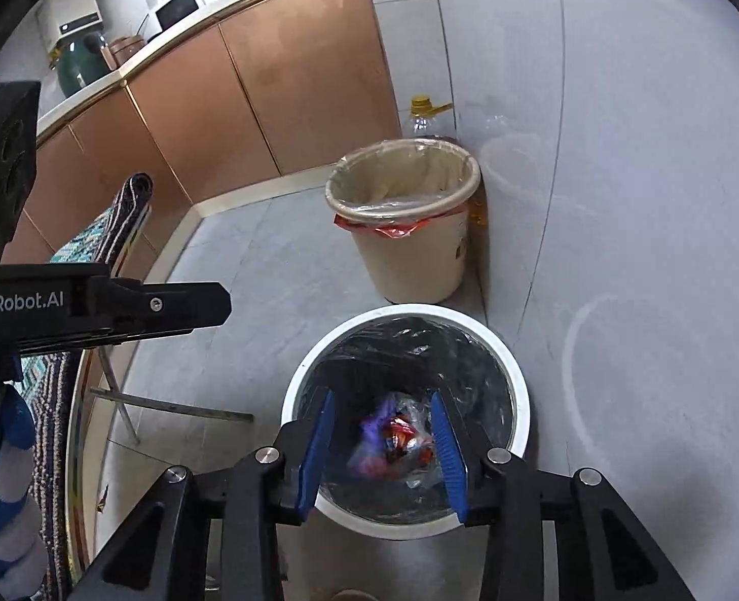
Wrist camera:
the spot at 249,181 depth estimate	1060 millimeters
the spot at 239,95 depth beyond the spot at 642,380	676 millimeters
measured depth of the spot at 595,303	154 millimeters
